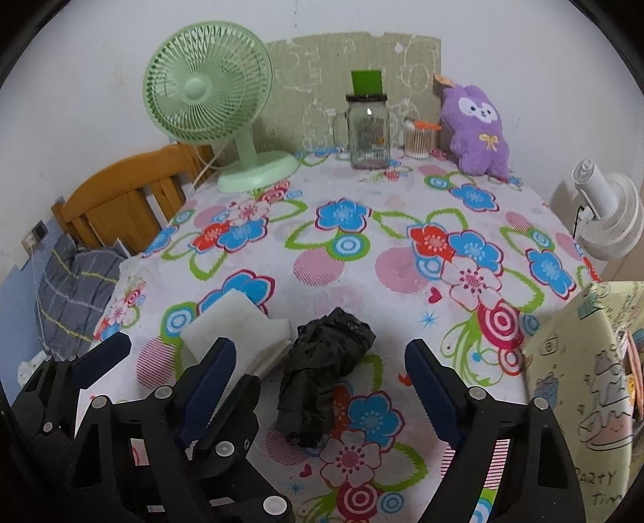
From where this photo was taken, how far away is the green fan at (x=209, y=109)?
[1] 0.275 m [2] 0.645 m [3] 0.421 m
[1]
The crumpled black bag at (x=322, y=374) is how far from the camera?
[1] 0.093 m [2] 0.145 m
[2]
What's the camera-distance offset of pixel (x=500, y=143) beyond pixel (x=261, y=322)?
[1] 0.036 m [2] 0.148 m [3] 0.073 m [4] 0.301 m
[2]
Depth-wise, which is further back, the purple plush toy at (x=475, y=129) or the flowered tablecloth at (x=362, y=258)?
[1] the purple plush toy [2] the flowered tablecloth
[1]
